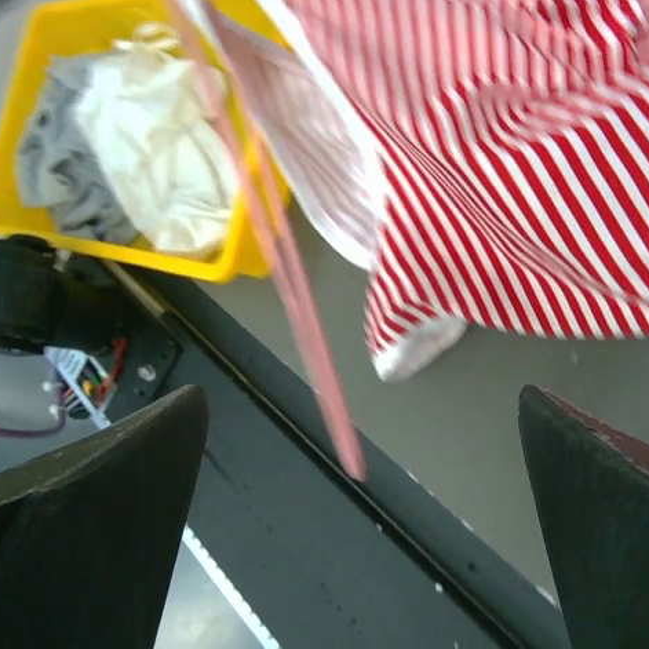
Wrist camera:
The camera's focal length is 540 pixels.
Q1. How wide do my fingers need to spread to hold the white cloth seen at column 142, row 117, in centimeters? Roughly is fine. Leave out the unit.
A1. 10

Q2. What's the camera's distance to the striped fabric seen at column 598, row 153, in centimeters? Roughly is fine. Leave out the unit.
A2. 24

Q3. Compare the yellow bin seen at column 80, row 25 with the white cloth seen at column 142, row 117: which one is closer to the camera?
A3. white cloth

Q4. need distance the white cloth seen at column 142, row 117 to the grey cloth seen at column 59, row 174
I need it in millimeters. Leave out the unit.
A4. 136

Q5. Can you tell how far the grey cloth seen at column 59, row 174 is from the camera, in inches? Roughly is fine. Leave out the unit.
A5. 21

